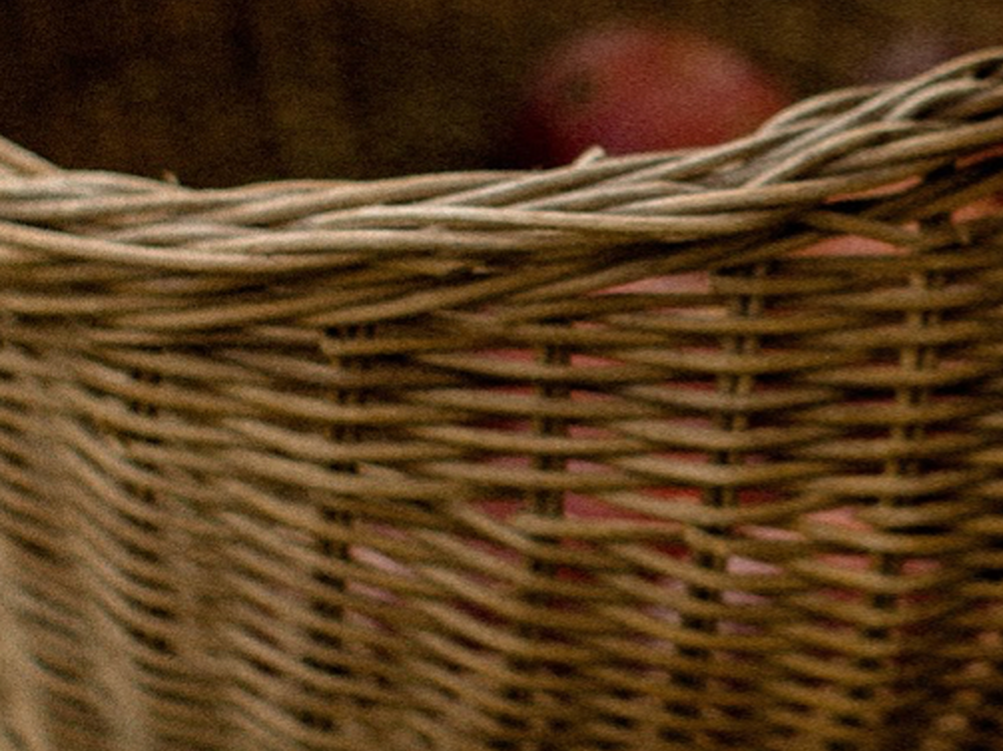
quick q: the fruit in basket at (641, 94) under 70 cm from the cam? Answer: No
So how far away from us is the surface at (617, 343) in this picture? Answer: Around 92.9 cm
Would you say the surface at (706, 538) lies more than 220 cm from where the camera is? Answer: No
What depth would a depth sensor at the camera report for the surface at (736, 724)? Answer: Around 97.4 cm
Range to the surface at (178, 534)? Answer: Around 97.7 cm
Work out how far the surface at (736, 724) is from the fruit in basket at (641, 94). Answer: Around 41.1 cm
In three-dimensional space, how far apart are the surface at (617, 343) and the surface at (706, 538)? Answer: Around 4.7 cm
